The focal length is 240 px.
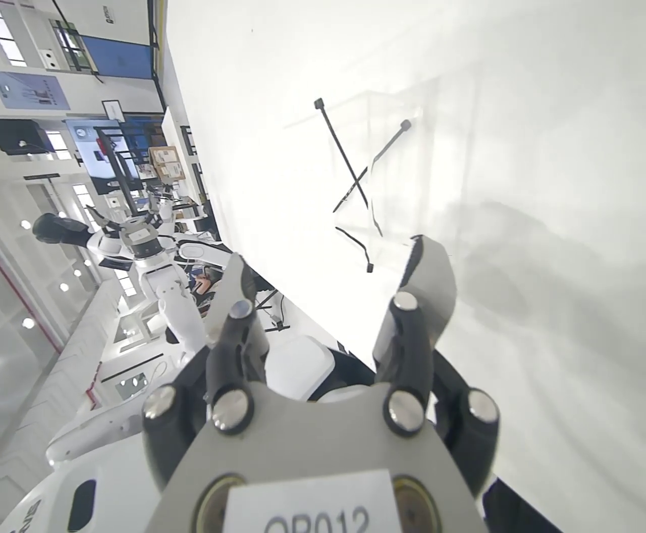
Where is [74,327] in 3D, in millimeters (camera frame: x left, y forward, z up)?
(5051, 4432, -1498)

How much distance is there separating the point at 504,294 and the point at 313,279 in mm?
212

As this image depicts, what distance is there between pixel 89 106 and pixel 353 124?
219.23 inches

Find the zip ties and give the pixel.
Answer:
[358, 181]

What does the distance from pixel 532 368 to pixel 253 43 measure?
37.6 centimetres

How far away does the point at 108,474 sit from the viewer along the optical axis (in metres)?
0.357

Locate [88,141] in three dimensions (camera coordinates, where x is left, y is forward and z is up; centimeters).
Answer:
(382.8, 356.1, 176.8)

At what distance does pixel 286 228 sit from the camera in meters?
0.324

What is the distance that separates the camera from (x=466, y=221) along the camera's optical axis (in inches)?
4.89

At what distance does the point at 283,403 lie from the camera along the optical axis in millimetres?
62

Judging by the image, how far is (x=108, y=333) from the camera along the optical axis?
4.754 metres

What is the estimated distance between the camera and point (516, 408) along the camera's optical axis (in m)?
0.130

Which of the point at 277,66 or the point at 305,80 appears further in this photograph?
the point at 277,66

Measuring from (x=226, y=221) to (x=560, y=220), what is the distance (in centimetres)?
67.7

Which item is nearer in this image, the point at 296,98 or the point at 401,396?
the point at 401,396

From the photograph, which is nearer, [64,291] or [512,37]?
[512,37]

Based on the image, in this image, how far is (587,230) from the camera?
89mm

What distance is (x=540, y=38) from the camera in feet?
0.278
